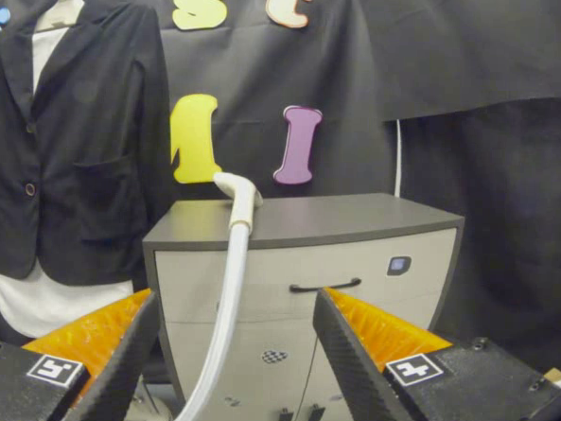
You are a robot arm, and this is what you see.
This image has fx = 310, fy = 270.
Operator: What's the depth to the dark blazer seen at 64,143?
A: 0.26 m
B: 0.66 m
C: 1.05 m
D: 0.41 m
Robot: D
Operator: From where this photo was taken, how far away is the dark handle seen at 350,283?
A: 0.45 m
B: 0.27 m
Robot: A
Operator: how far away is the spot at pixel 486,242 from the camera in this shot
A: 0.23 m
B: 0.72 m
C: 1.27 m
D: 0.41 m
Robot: B
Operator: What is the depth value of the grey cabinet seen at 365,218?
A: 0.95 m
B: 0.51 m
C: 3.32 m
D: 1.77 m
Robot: B
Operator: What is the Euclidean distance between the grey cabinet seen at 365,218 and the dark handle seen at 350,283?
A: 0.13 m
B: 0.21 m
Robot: A
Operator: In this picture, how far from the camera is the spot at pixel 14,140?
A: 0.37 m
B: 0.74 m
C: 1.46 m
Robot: A
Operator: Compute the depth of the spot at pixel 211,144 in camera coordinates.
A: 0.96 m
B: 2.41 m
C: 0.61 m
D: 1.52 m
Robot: A
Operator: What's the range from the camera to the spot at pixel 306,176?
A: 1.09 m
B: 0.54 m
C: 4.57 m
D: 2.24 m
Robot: A
